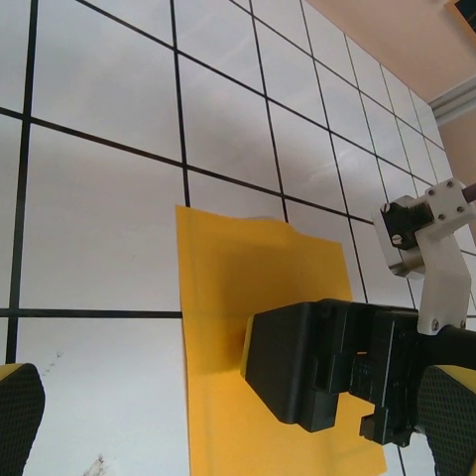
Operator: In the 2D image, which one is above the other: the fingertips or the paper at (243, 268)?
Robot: In the 2D image, the paper at (243, 268) is above the fingertips.
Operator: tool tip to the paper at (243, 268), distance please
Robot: My estimate: 17.8 centimeters.
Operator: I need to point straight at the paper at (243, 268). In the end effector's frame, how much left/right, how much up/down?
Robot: Go 1.0 centimeters to the right and 6.5 centimeters down.
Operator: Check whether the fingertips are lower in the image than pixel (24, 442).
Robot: No.
